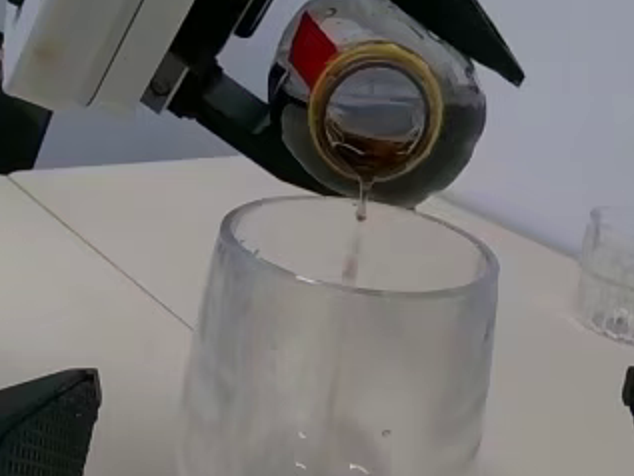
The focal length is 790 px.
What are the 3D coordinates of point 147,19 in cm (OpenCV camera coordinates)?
(-3.5, -4.5, 16.9)

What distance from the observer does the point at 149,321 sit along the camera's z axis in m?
0.496

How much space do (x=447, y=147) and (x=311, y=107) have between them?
3.5cm

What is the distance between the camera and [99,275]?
546 millimetres

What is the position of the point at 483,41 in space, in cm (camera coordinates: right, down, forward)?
(4.3, -5.0, 21.3)

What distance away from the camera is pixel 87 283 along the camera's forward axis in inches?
20.95

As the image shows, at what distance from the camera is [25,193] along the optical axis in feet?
2.206

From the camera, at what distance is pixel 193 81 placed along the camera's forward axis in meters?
0.213

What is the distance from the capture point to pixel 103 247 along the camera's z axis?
0.590 m

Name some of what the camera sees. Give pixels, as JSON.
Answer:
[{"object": "wine glass", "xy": [333, 441]}, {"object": "tilted bottle", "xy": [379, 119]}, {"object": "thin drink", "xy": [363, 205]}]

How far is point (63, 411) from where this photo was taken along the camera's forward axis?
87mm

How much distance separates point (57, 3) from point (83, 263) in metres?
0.423

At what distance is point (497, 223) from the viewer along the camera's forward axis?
810 mm

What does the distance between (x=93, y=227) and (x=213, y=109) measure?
0.439 meters
